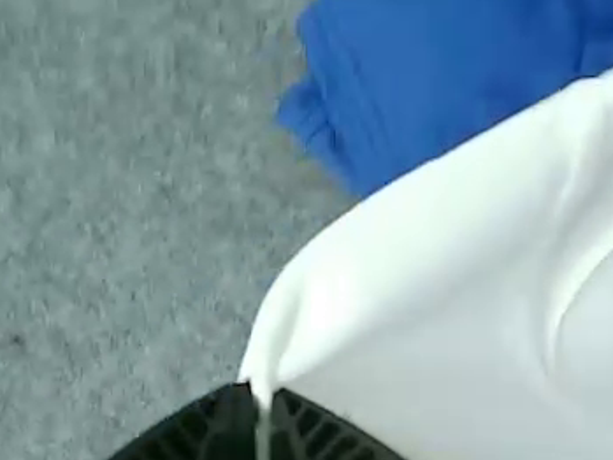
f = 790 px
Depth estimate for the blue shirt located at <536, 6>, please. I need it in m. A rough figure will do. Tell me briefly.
The blue shirt located at <536, 6> sits 0.27 m from the camera.
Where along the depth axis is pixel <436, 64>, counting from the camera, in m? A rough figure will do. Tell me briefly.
Pixel <436, 64> is at a depth of 0.27 m.
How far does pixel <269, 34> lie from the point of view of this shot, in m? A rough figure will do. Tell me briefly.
Pixel <269, 34> lies at roughly 0.31 m from the camera.
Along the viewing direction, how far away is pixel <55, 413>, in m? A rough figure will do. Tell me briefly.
The estimated depth of pixel <55, 413> from the camera is 0.30 m.
